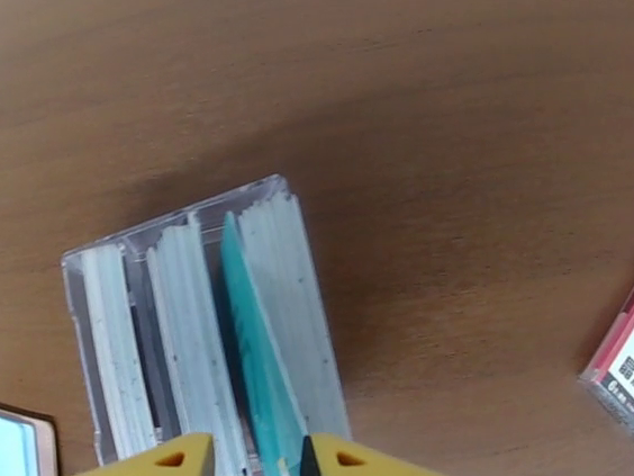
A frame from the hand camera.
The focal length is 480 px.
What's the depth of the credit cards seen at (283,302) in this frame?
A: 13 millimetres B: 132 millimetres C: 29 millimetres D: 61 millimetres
B
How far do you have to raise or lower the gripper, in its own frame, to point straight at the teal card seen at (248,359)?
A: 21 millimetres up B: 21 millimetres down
B
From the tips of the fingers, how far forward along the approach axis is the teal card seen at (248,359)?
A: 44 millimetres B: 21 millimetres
A
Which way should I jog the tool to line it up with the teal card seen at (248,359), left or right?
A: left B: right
A
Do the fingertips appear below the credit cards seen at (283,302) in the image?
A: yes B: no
A
